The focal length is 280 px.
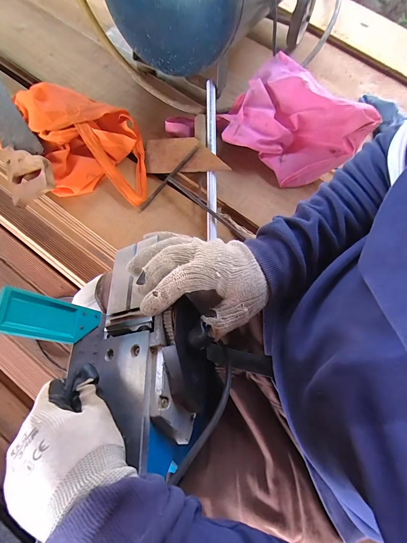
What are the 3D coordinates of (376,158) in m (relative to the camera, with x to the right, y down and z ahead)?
(0.199, -0.129, 0.318)

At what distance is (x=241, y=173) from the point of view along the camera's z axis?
2.049 ft

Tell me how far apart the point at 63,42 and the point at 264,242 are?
2.849ft

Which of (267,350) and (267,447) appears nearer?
(267,447)

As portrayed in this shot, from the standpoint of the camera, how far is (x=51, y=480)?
0.189 metres

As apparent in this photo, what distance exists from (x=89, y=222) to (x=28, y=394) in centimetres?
51.5

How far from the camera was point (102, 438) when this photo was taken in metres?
0.213

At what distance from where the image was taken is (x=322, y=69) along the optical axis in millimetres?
825

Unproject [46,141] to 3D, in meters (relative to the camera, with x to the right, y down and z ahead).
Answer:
(-0.329, -0.274, 0.580)

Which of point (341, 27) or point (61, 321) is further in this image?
point (341, 27)

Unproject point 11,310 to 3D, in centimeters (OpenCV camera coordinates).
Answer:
(-17.1, 3.5, 24.6)

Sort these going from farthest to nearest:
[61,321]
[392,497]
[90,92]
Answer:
1. [90,92]
2. [61,321]
3. [392,497]

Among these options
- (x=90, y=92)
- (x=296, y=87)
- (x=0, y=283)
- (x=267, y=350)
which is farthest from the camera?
(x=0, y=283)

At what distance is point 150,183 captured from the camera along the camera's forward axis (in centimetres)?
62.3

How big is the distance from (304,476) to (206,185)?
1.728 feet

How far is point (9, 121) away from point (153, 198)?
38.2 cm

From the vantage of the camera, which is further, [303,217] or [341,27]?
[341,27]

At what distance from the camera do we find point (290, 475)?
11.86 inches

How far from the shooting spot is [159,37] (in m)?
0.545

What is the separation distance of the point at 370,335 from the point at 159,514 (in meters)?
0.206

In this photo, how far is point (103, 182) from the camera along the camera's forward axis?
2.015ft

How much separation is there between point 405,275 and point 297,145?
1.598 ft

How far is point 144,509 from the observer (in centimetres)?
17.8
